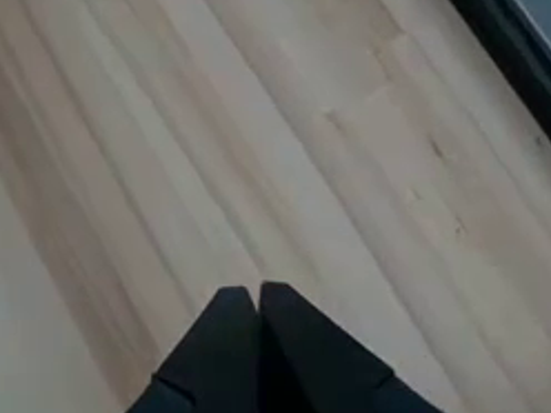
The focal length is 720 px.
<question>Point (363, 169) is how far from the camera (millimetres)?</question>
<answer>387</answer>
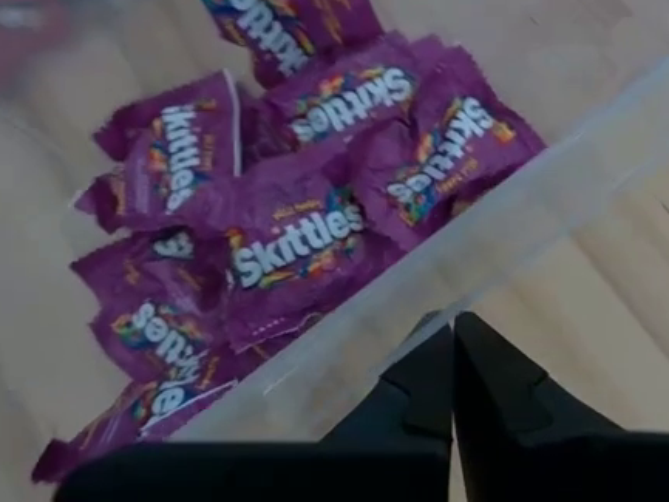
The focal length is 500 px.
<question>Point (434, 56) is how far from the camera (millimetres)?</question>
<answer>202</answer>
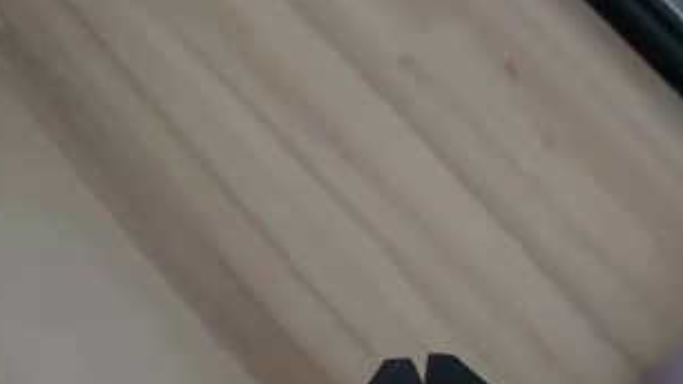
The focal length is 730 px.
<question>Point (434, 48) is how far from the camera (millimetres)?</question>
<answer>398</answer>
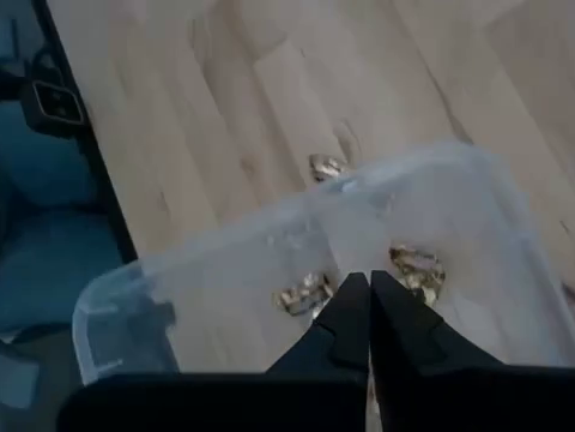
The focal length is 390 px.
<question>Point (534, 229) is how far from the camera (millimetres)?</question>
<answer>267</answer>
